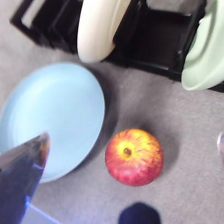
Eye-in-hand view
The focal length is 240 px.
Side of the blue plate located at <50, 118> with respect to the end effector: left or right?
left
need to line up on the apple located at <134, 156>, how much each way
Give it in cm. Number only. Use signs: + is right and down.
-0.1, +10.6
what's the forward distance to the blue plate located at <50, 118> from the fingertips along the gripper's axis
Give it in cm. Number only.
26.5
Is the apple located at <134, 156> beyond where the jaws end up after a 20 centimetres advance along their pointing direction?
Nope
